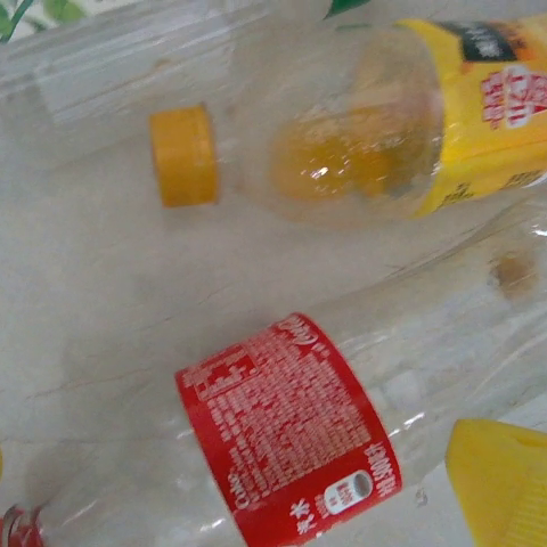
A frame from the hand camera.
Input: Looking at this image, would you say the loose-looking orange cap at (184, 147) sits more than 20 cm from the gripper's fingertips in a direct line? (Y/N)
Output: N.
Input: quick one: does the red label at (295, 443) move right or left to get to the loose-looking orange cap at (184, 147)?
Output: left
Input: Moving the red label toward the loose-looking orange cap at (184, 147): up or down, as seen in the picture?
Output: up
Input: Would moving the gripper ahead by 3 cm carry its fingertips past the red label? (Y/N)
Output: Y.
